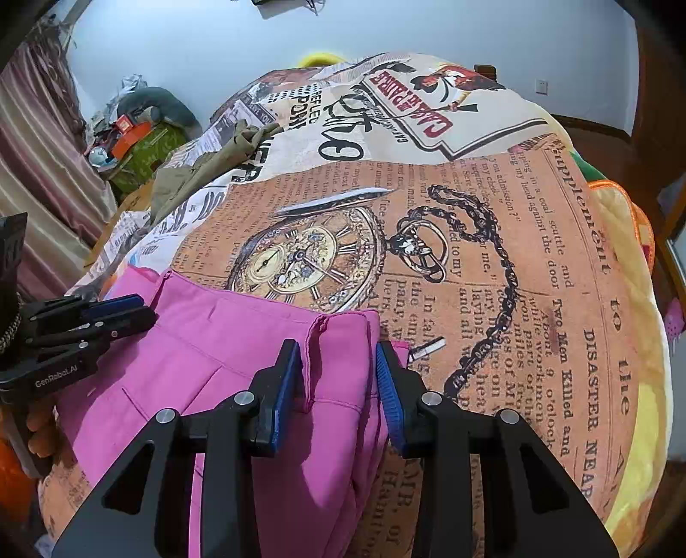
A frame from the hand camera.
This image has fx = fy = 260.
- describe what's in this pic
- Black grippers with blue pads are at a folded pink garment on a bed with a newspaper-print cover, with a curtain and a pale wall behind.
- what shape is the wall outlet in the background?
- roughly rectangular
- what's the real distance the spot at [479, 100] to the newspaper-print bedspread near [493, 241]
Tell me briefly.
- Going straight from the spot at [479, 100] to the newspaper-print bedspread near [493, 241] covers 233 millimetres.
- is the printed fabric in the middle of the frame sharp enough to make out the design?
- yes, reasonably sharp
